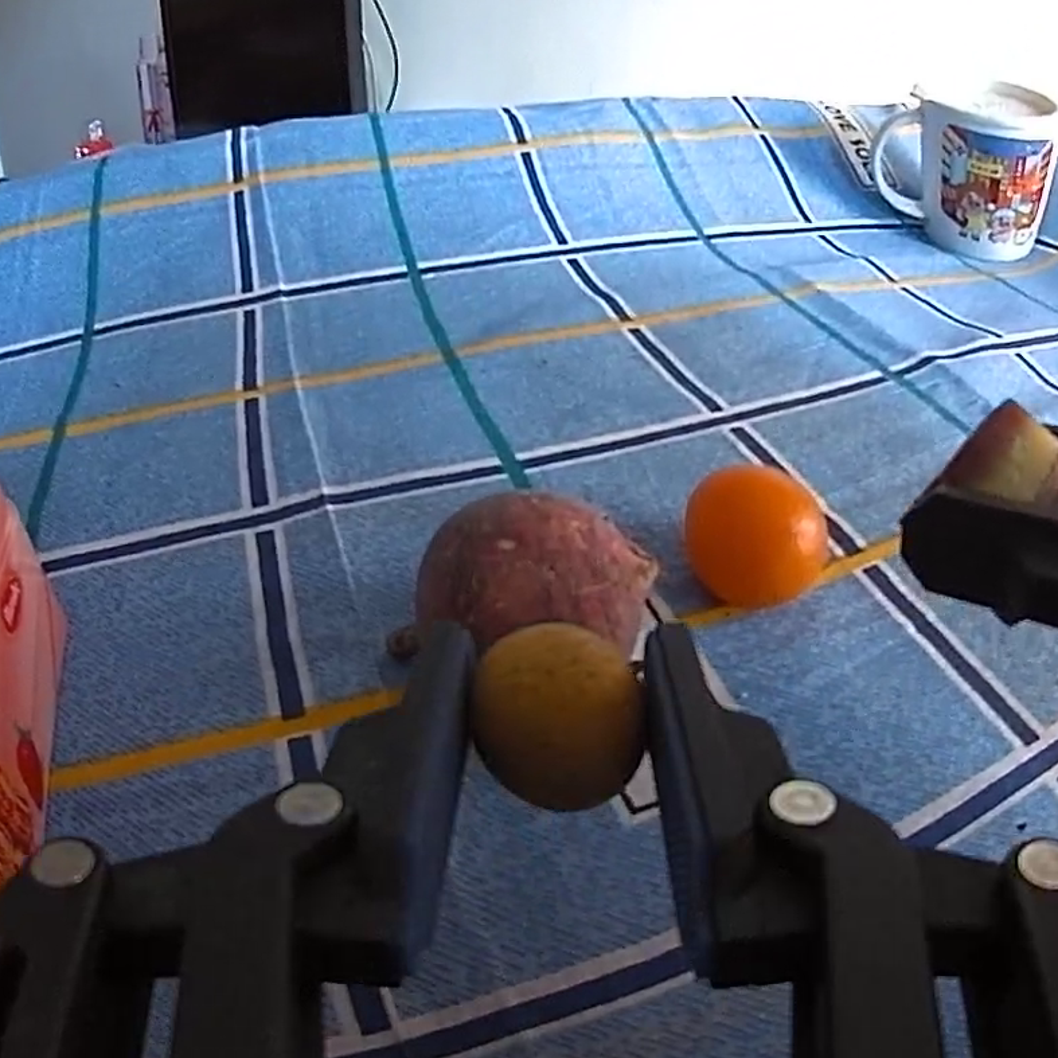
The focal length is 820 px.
Question: If the small round yellow-brown fruit at [561, 715] gets picked up only if it is not farther from the camera than the whole reddish-purple sweet potato, does the small round yellow-brown fruit at [561, 715] get picked up?
Answer: yes

Question: If the camera were focused on the small round yellow-brown fruit at [561, 715], would switching to the whole reddish-purple sweet potato mean focusing farther away?
Answer: yes

Question: Would a line sliding down from the top of the photo reach the small round yellow-brown fruit at [561, 715] before the loose round orange tangerine at [756, 534]?
Answer: no

Question: In image coordinates where x increases rightward, what sign, negative or positive, does the horizontal displacement from the whole reddish-purple sweet potato to the loose round orange tangerine at [756, 534] have?
Answer: positive

Question: Slicing the image top to bottom at a point between the small round yellow-brown fruit at [561, 715] and the loose round orange tangerine at [756, 534], would the loose round orange tangerine at [756, 534] be in the left or right half?
Answer: right

